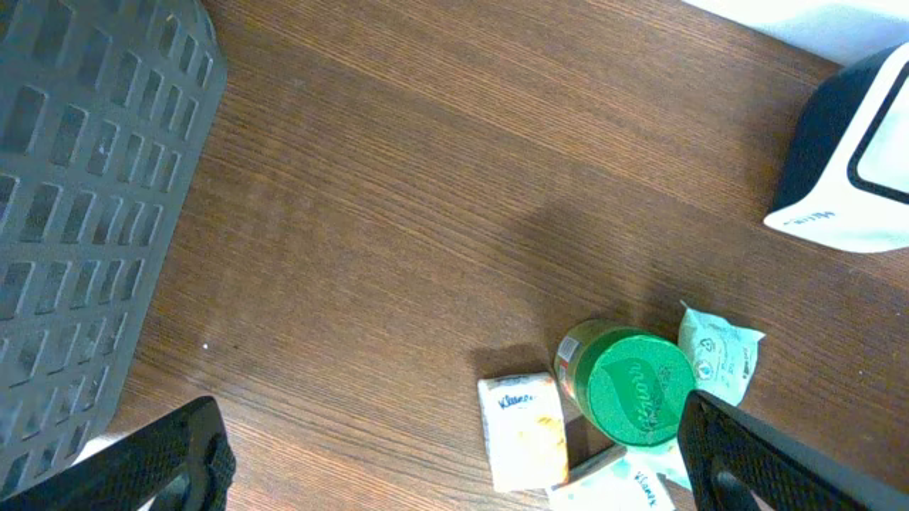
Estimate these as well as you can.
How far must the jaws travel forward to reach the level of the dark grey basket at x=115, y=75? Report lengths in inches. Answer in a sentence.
The approach depth from the fingertips to the dark grey basket at x=115, y=75 is about 6.8 inches.
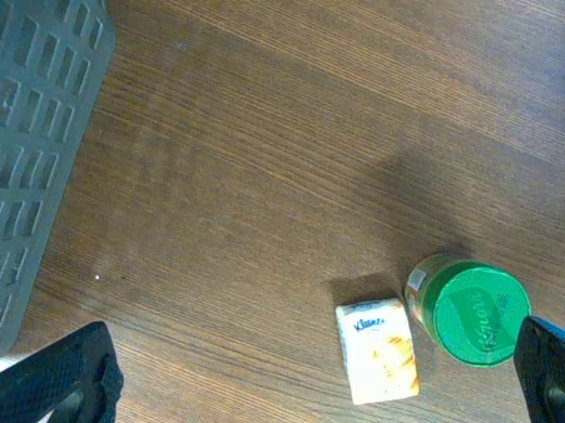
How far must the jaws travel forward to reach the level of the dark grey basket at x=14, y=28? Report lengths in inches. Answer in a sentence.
The approach depth from the fingertips to the dark grey basket at x=14, y=28 is about 6.5 inches.
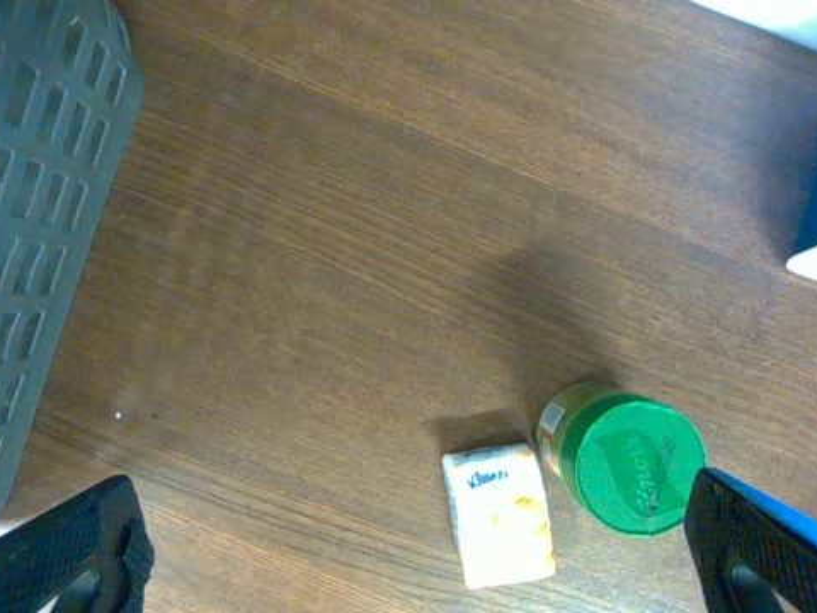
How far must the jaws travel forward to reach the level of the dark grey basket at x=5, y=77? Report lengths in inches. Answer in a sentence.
The approach depth from the fingertips to the dark grey basket at x=5, y=77 is about 6.5 inches.
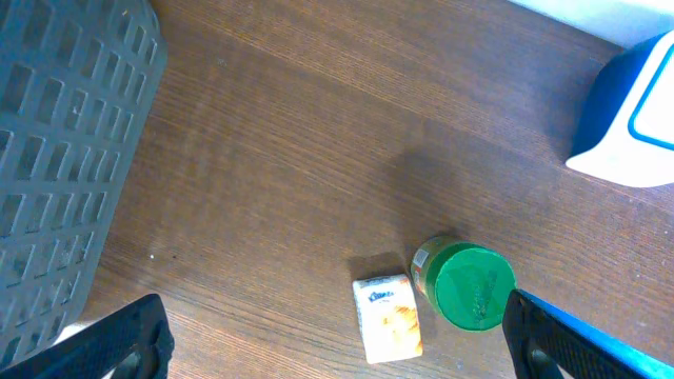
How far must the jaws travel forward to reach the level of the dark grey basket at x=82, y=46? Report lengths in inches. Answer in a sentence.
The approach depth from the fingertips to the dark grey basket at x=82, y=46 is about 6.5 inches.
